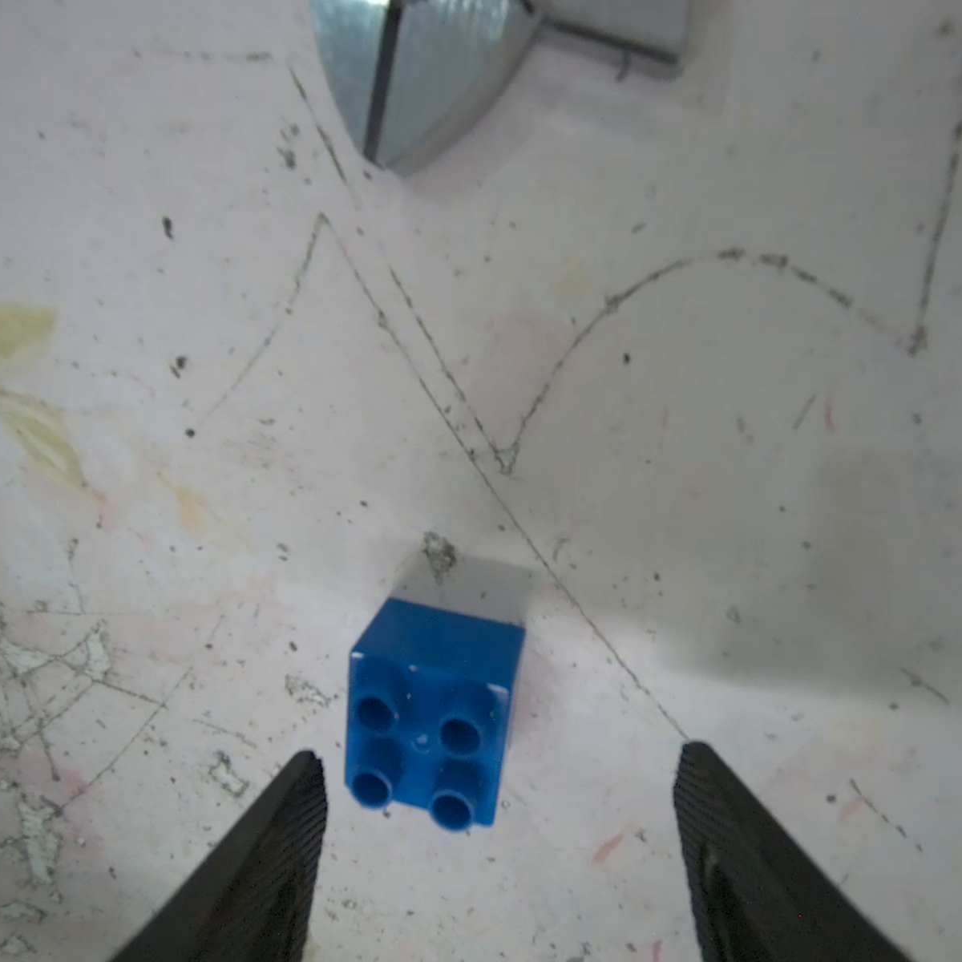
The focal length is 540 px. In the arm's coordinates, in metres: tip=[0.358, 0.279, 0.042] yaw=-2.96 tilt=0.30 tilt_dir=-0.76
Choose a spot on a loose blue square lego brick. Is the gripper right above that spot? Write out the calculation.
Loose blue square lego brick: at (432, 725)
Going straight down, the gripper lands at: (504, 753)
Error right in the picture: about -0.013 m
Error up in the picture: about 0.005 m
Picture right, in the arm's axes = (cos(yaw), sin(yaw)) = (cos(-2.96), sin(-2.96)) = (-0.984, -0.181)
Picture up, in the arm's axes = (-sin(yaw), cos(yaw)) = (0.181, -0.984)
Move = error right * picture right + error up * picture up = -0.013 * (-0.984, -0.181) + 0.005 * (0.181, -0.984) = (0.014, -0.003) m
Goal = tip + move = (0.358, 0.279) + (0.014, -0.003) = (0.372, 0.276) m
Length of the move = sqrt(0.014^2 + (-0.003)^2) = 0.014 m
Lined up (within 0.02 m)? 0.014 < 0.02, so yes
